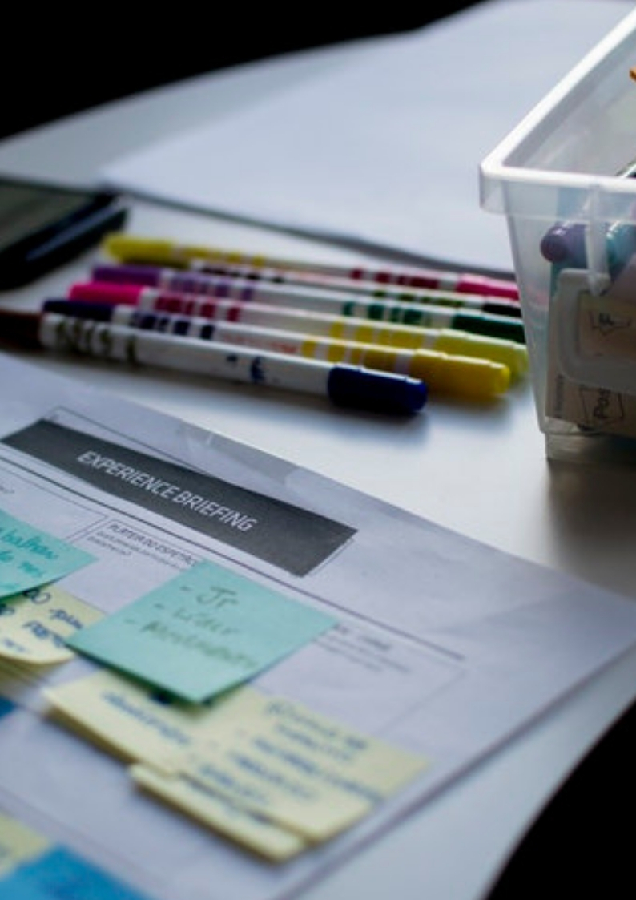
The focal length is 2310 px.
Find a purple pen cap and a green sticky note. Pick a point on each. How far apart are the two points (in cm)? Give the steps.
Purple pen cap: at (375, 389), depth: about 94.8 cm
Green sticky note: at (203, 633), depth: about 80.5 cm
Difference across the image: about 10.9 cm
Depth difference = 94.8 - 80.5 = 14.3 cm
Total distance = sqrt(difference across the image^2 + depth difference^2) = sqrt(10.9^2 + 14.3^2) = 18.0 cm
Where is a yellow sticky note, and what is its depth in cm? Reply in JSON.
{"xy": [297, 766], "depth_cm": 74.6}
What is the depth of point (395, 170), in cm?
117.0
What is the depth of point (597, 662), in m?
0.786
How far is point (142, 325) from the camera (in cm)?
101.2
